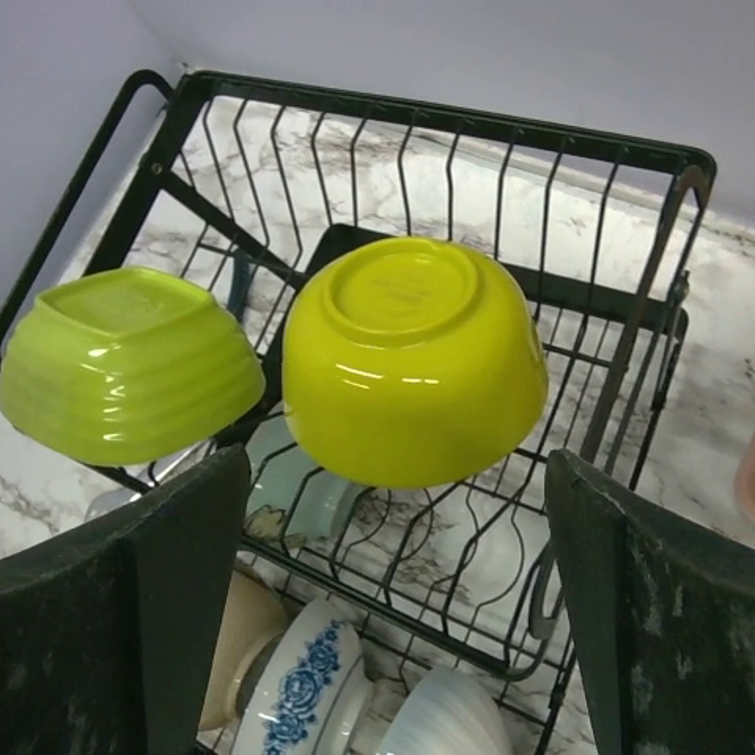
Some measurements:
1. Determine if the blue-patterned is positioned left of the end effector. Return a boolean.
True
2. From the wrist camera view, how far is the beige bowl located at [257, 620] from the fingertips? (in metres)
~0.302 metres
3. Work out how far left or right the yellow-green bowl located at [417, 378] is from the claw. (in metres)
Right 0.006 metres
